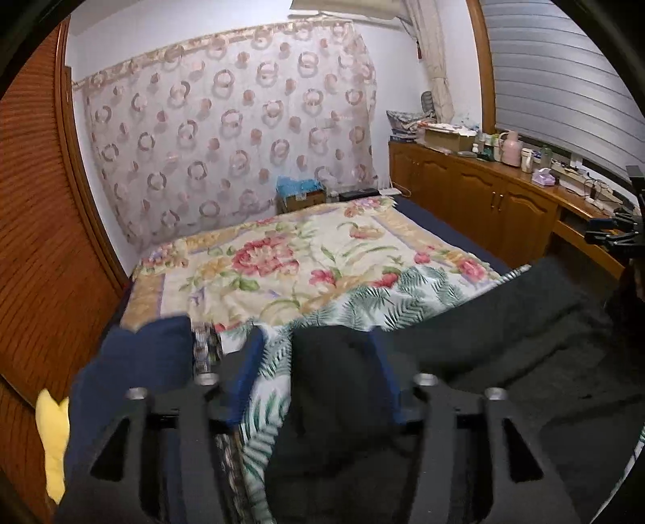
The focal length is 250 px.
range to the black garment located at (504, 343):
0.22 meters
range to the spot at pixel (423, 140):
1.47 meters
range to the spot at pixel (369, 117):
1.62 meters
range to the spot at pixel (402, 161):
1.75 meters
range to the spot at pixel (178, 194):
1.51 meters
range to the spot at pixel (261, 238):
1.07 meters
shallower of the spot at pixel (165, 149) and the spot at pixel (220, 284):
The spot at pixel (220, 284)
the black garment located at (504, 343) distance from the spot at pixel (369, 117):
1.89 meters
